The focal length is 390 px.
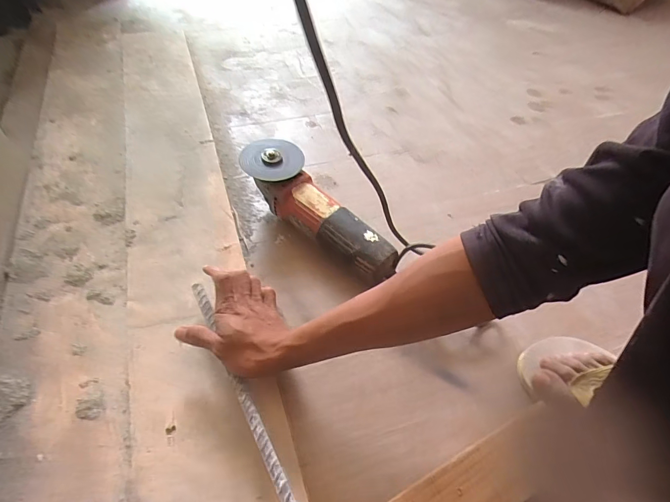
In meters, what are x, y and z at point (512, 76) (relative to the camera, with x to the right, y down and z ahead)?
(0.431, -0.425, 0.946)

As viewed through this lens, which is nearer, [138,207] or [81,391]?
[81,391]

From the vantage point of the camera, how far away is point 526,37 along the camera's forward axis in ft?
3.652

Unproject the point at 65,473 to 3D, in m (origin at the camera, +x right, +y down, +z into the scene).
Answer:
(-0.251, 0.207, 0.361)

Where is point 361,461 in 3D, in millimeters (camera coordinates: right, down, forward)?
(27, 214, 395)

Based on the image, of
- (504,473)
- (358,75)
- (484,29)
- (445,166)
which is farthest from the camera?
(484,29)

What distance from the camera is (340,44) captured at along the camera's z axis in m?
0.967

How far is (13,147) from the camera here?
0.603m

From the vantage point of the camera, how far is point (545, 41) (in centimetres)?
110.8

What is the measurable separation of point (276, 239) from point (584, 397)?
1.374 feet

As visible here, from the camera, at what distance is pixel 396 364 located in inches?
18.07

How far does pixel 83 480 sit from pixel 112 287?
216 mm

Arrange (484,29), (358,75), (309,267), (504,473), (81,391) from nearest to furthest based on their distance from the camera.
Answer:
(504,473) < (81,391) < (309,267) < (358,75) < (484,29)

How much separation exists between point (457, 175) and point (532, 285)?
421 millimetres

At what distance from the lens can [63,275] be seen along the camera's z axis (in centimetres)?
49.5

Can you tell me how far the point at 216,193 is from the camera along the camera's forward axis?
60.6 cm

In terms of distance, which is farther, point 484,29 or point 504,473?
point 484,29

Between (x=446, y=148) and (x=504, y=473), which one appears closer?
(x=504, y=473)

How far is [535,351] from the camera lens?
463 millimetres

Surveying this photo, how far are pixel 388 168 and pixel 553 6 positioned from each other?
3.449ft

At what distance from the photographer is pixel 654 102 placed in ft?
3.489

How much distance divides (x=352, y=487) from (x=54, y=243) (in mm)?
486

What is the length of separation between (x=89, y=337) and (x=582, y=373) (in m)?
0.550
